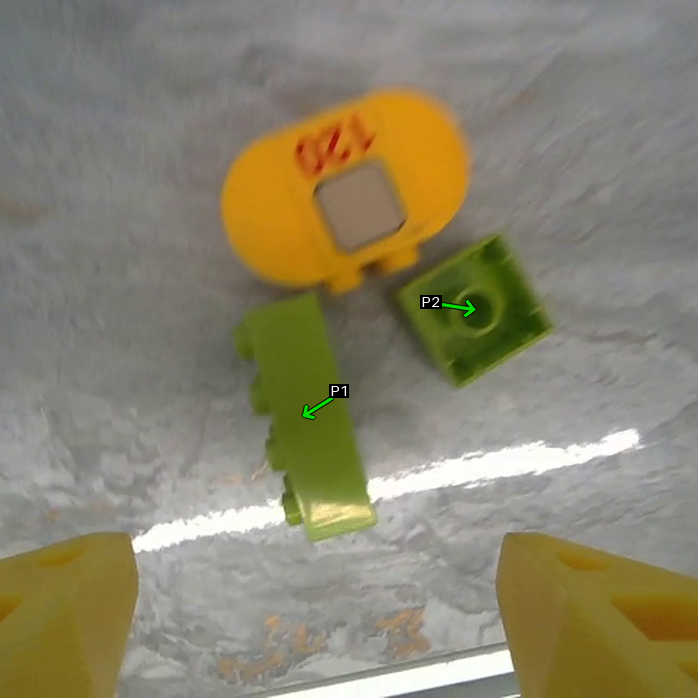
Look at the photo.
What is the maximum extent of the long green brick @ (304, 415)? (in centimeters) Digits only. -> 6.2
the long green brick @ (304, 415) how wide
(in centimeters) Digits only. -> 2.0
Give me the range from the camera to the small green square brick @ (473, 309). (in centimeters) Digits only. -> 15.7
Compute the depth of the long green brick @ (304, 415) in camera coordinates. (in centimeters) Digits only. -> 14.7
